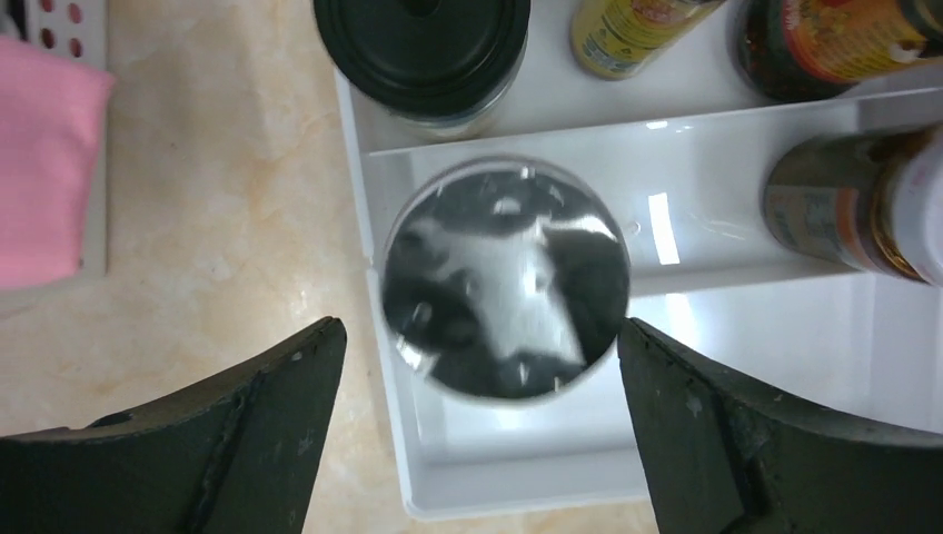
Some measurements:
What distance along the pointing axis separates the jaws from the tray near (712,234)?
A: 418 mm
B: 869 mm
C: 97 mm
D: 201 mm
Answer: C: 97 mm
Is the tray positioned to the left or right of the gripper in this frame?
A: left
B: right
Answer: B: right
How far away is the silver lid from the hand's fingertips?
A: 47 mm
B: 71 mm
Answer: A: 47 mm
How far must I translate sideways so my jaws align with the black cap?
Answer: left: 16 mm
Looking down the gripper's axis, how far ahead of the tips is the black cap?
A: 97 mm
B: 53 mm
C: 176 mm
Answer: B: 53 mm
